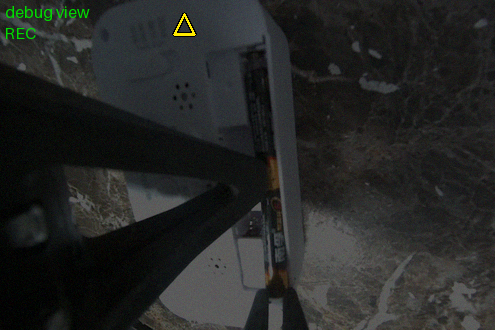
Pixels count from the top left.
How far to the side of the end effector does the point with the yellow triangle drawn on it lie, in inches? left: 1.3
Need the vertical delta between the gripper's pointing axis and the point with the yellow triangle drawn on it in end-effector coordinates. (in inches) up: 3.8
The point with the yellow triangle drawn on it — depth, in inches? 3.0
